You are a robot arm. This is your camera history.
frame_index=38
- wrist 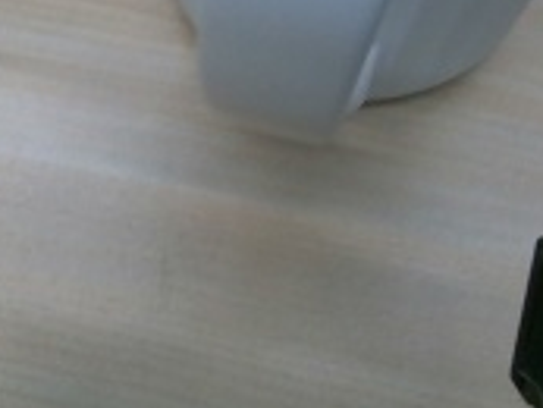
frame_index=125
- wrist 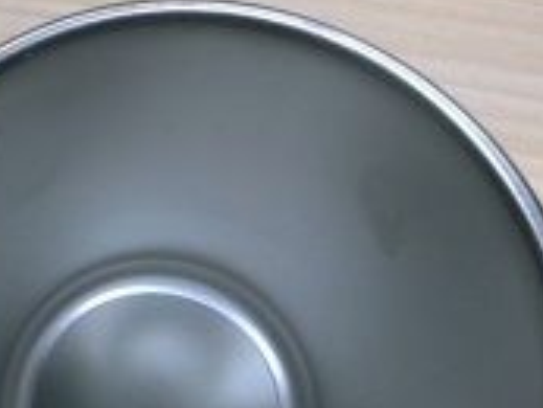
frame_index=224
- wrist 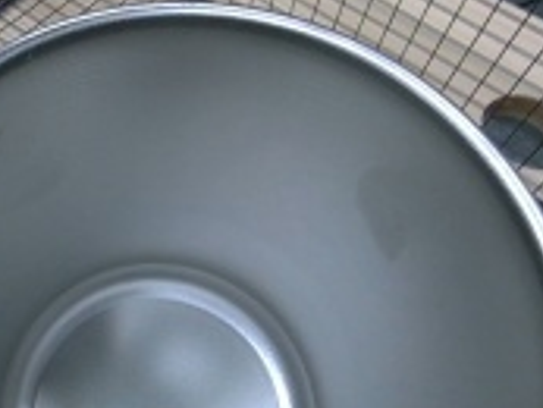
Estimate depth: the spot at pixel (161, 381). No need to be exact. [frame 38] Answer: around 133 mm
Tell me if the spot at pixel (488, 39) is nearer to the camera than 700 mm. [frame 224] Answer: yes
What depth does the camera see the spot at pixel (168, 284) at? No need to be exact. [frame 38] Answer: around 142 mm
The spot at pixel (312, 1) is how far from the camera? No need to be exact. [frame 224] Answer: around 437 mm
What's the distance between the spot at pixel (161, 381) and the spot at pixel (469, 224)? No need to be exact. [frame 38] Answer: around 74 mm
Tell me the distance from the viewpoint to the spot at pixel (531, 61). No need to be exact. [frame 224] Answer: around 435 mm
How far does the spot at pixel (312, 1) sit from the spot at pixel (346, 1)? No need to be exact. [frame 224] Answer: around 21 mm
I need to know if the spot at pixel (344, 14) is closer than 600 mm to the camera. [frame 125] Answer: yes
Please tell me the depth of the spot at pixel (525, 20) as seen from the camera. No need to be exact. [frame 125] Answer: around 264 mm
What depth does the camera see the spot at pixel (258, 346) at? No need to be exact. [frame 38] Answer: around 139 mm
